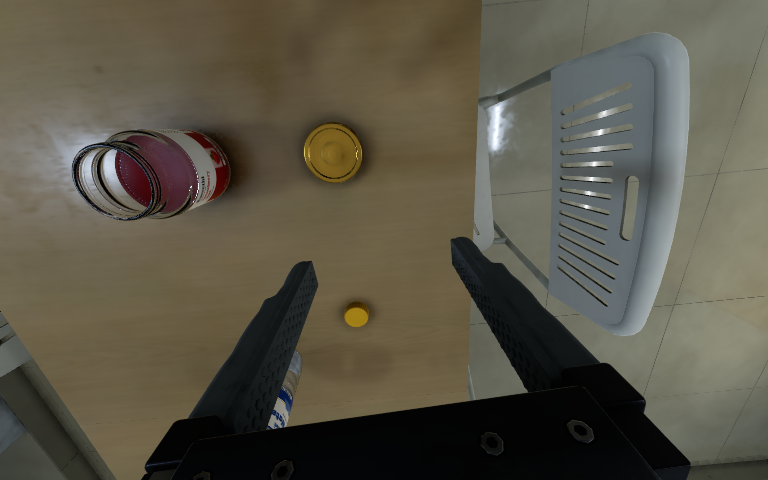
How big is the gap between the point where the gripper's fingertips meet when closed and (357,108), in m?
0.187

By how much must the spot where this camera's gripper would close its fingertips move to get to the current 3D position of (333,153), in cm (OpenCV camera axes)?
(-5.0, -10.0, 11.7)

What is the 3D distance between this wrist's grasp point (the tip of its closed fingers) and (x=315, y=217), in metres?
0.177

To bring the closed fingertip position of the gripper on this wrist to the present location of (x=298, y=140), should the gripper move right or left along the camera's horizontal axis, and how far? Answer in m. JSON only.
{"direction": "left", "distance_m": 0.088}

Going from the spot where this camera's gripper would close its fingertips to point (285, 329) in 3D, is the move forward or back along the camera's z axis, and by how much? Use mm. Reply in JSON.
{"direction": "back", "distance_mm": 54}

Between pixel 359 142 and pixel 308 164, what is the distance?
0.056 m

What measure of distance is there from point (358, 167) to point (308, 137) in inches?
2.21

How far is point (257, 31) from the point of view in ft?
0.843

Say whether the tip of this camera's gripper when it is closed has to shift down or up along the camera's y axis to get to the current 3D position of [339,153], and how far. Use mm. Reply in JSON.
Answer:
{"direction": "up", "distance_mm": 100}

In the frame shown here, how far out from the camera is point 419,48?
266 mm

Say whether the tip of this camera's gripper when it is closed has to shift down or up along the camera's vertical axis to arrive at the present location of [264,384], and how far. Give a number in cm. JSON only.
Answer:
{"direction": "down", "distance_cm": 3.3}

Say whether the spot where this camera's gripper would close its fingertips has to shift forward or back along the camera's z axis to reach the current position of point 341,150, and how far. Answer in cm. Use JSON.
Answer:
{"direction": "forward", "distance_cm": 11.6}

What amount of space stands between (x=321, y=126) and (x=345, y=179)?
55 mm

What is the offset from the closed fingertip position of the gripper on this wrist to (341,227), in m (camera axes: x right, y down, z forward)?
(-0.049, -0.028, 0.160)

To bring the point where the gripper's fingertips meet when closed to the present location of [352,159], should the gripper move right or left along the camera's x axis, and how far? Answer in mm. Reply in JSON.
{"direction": "left", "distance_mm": 31}

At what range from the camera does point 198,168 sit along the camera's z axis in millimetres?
242

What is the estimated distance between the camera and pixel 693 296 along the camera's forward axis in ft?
4.237

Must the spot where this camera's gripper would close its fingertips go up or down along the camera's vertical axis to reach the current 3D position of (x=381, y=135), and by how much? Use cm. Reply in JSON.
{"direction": "up", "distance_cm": 12.1}

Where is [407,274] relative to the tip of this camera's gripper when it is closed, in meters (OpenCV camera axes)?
(0.030, 0.030, 0.185)

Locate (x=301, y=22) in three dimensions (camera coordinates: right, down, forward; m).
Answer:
(-0.075, -0.196, 0.256)
